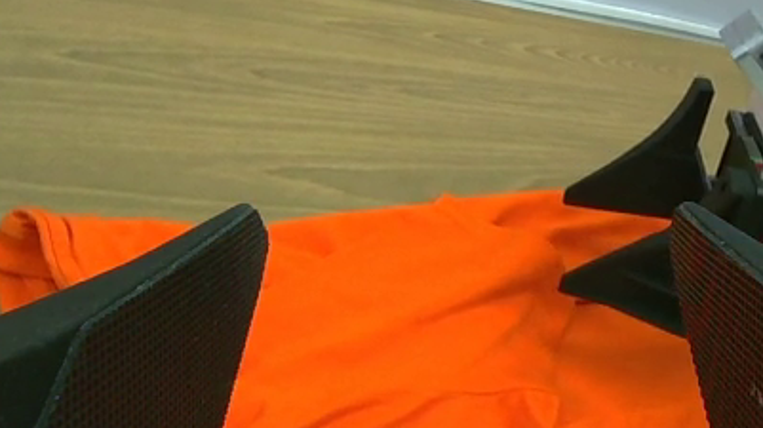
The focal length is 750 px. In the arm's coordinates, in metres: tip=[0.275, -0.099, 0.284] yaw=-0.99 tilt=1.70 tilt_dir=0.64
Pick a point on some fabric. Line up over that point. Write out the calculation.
Fabric: at (432, 406)
Going straight down, the gripper lands: below the picture
Error right in the picture ~ 0.076 m
Error up in the picture ~ 0.096 m
Picture right, in the arm's axes = (cos(yaw), sin(yaw)) = (cos(-0.99), sin(-0.99)) = (0.549, -0.836)
Picture up, in the arm's axes = (-sin(yaw), cos(yaw)) = (0.836, 0.549)
Move = error right * picture right + error up * picture up = 0.076 * (0.549, -0.836) + 0.096 * (0.836, 0.549) = (0.122, -0.011) m
New position = tip + move = (0.275, -0.099) + (0.122, -0.011) = (0.397, -0.110) m
Length of the move = sqrt(0.122**2 + (-0.011)**2) = 0.122 m
Lined up to begin with (within 0.02 m)? 0.122 >= 0.02, so no
